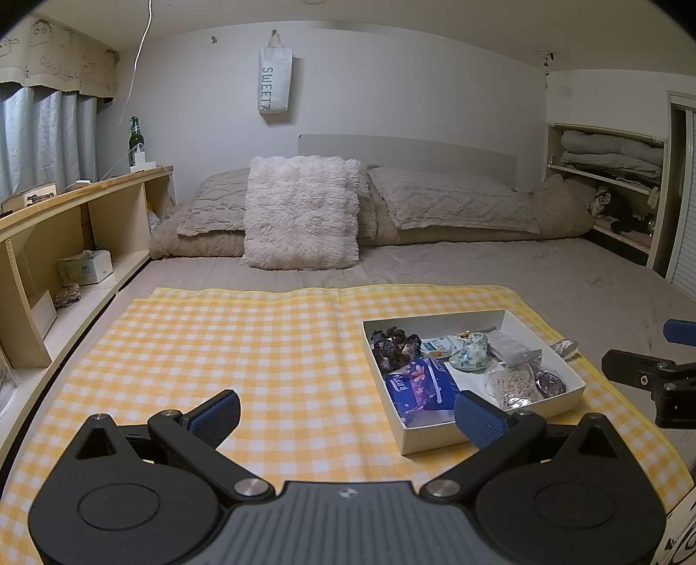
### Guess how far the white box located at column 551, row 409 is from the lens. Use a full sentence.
The depth of the white box located at column 551, row 409 is 39cm.

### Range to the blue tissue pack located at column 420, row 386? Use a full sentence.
The estimated depth of the blue tissue pack located at column 420, row 386 from the camera is 43cm.

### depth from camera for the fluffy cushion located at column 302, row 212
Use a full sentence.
From the viewpoint of this photo, the fluffy cushion located at column 302, row 212 is 91cm away.

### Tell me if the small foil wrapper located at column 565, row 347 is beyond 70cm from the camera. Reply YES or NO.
NO

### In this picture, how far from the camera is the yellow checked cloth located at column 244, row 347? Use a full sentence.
The depth of the yellow checked cloth located at column 244, row 347 is 59cm.

